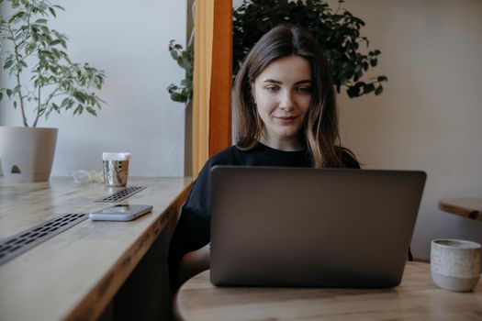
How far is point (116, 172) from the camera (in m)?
1.382
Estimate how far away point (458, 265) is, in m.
0.606
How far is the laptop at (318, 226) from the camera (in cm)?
57.0
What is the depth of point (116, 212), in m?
0.791
